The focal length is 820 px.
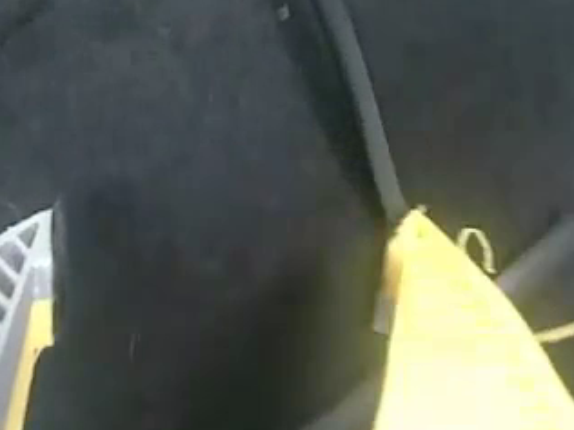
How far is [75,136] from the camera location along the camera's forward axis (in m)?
0.134

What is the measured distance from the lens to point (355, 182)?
153mm

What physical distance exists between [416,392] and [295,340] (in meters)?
0.062

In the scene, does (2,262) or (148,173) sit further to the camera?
(148,173)

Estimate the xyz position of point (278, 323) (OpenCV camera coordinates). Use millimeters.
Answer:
(-2, 20, 155)

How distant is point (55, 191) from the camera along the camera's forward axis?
0.443ft

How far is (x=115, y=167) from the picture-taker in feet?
0.451

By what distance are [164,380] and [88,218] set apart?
3.3 centimetres

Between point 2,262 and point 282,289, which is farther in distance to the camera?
point 282,289

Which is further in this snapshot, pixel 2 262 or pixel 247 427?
pixel 247 427

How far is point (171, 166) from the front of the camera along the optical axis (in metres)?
0.141

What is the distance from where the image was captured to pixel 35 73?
12.9cm

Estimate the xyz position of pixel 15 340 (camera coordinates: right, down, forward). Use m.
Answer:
(-0.033, 0.016, 0.101)

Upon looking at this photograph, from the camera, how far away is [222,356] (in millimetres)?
153

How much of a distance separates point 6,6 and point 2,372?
61mm

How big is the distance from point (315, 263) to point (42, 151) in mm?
53

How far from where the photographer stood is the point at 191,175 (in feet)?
0.466

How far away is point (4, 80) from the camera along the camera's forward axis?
5.03 inches

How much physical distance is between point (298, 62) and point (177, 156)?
27 mm

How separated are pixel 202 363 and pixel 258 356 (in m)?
0.010

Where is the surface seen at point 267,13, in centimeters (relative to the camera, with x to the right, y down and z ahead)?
(-0.3, -3.4, 14.0)
